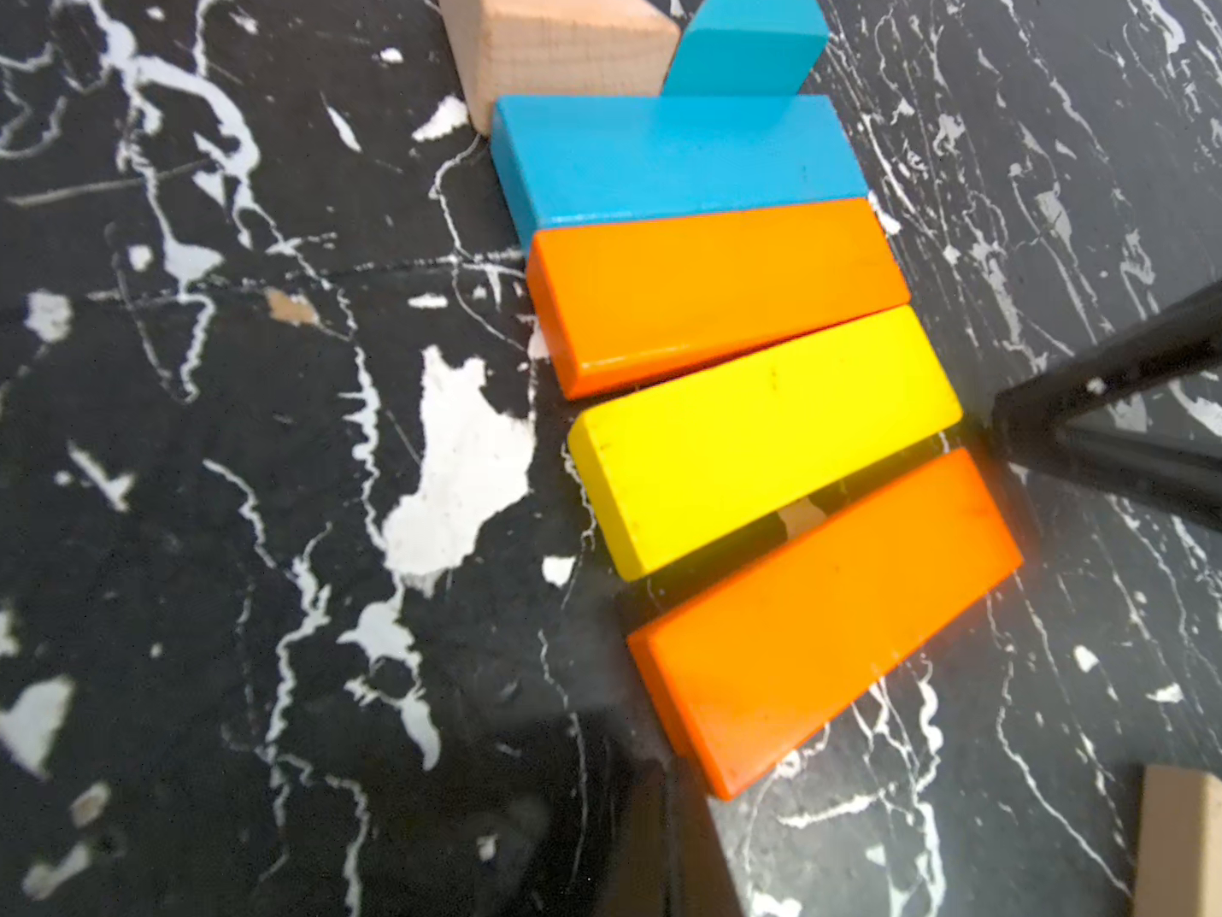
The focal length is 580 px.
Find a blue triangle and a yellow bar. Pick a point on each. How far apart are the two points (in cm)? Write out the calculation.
Blue triangle: at (757, 34), depth ≈ 12.7 cm
Yellow bar: at (712, 447), depth ≈ 11.1 cm
Gap in the image plane ≈ 8.6 cm
Depth gap = 12.7 − 11.1 = 1.6 cm
Total distance = √(gap in the image plane² + depth gap²) = √(8.6² + 1.6²) = 8.7 cm
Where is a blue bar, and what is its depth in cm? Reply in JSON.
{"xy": [592, 159], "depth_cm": 12.0}
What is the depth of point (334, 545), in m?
0.10
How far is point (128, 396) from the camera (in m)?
0.09
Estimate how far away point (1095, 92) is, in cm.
24.0
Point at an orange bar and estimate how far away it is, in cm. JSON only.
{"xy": [768, 654], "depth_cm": 10.3}
